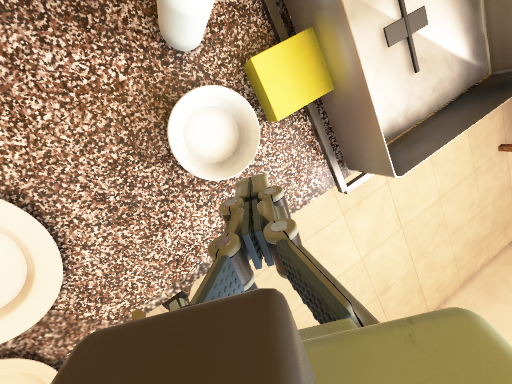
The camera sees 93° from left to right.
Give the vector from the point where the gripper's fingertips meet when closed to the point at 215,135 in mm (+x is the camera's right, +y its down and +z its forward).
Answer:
(-73, -109, 266)

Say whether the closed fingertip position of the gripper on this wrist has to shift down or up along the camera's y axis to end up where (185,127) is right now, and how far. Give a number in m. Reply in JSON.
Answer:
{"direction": "up", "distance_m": 0.118}

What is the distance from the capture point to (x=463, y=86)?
2.033 feet

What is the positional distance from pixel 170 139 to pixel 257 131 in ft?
0.468

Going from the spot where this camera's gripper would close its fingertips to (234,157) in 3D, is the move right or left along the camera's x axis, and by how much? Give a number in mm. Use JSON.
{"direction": "left", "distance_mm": 40}

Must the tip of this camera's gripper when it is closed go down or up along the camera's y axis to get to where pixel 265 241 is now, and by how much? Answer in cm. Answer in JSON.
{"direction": "down", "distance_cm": 1.8}

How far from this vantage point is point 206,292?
90mm

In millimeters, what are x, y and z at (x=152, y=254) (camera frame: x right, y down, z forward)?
(-193, 117, 451)

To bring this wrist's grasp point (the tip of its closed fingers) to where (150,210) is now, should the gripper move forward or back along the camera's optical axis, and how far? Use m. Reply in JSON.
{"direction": "forward", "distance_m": 0.262}

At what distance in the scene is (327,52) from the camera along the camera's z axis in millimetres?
412

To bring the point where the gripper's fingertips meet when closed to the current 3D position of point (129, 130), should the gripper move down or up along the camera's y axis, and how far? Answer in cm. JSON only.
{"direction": "up", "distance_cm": 10.8}

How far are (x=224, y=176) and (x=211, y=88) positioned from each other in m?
0.141

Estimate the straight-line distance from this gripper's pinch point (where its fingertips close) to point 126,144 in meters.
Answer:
0.325

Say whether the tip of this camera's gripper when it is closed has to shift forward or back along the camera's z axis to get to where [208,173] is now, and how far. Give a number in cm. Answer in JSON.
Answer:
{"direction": "forward", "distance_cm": 24.6}

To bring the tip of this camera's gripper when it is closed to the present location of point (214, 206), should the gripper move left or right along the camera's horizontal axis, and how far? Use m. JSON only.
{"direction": "left", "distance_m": 0.081}

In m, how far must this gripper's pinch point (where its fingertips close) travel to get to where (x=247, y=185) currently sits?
0.013

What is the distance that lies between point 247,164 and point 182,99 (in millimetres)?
144

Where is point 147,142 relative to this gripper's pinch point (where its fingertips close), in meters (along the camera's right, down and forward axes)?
(-0.184, -0.090, 0.238)

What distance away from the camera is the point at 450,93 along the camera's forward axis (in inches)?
24.00

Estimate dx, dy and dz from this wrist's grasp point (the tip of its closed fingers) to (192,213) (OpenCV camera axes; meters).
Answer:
(-0.120, 0.035, 0.288)
